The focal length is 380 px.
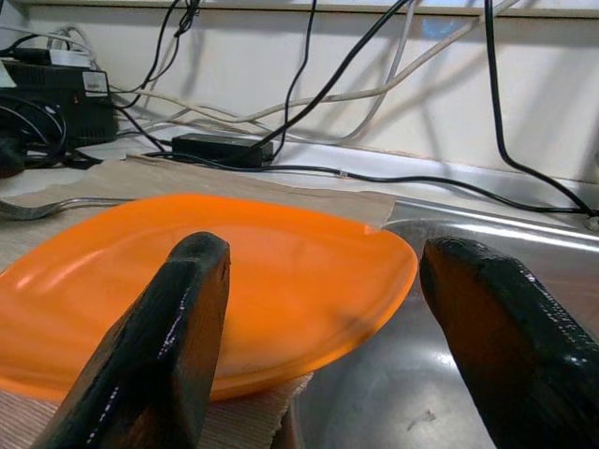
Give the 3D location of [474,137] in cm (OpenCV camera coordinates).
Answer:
(21.4, -10.0, 45.7)

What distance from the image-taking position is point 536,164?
0.443 m

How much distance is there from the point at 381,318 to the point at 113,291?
141 mm

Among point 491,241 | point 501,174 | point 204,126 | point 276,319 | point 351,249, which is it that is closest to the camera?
point 276,319

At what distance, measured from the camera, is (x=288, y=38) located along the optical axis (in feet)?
1.619

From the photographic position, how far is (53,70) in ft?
1.672

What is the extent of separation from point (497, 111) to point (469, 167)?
115 millimetres

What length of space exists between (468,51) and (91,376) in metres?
0.486

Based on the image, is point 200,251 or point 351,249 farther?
point 351,249

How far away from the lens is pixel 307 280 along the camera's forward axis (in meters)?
0.217

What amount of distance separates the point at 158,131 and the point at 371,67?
1.100ft

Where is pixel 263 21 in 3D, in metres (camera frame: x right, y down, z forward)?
(-0.049, -0.264, 0.500)

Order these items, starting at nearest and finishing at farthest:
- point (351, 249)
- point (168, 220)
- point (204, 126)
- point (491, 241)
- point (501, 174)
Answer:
point (351, 249), point (168, 220), point (491, 241), point (501, 174), point (204, 126)

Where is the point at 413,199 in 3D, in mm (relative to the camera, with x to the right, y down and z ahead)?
(129, -22, 423)

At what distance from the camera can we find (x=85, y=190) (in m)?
0.366

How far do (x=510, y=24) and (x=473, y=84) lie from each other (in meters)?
0.068

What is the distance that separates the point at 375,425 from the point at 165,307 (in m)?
0.354

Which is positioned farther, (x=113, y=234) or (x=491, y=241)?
(x=491, y=241)

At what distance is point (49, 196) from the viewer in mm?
339

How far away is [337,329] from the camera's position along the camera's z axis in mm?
170

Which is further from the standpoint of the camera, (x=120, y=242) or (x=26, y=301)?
(x=120, y=242)

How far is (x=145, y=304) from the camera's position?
67mm

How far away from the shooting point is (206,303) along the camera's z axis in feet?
0.251
